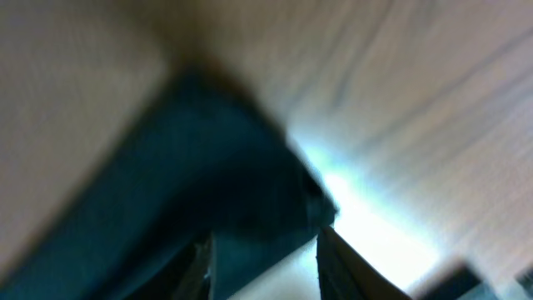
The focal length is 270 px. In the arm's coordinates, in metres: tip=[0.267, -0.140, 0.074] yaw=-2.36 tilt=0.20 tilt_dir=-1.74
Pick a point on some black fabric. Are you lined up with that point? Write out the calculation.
Black fabric: pixel (202, 175)
Spot straight below the gripper: (243, 161)
Offset right in the image ≈ -0.026 m
Offset up in the image ≈ -0.009 m
Image right, in the arm's axes = (cos(yaw), sin(yaw)) = (cos(-2.36), sin(-2.36)) = (-0.710, -0.704)
Image up, in the arm's axes = (-sin(yaw), cos(yaw)) = (0.704, -0.710)
Move = offset right × image right + offset up × image up = -0.026 × (-0.710, -0.704) + (-0.009) × (0.704, -0.710) = (0.012, 0.025) m
New position = tip + move = (0.267, -0.140) + (0.012, 0.025) = (0.279, -0.115) m
Length of the move = √(0.012² + 0.025²) = 0.028 m
Lined up (within 0.02 m)? 0.028 ≥ 0.02, so no
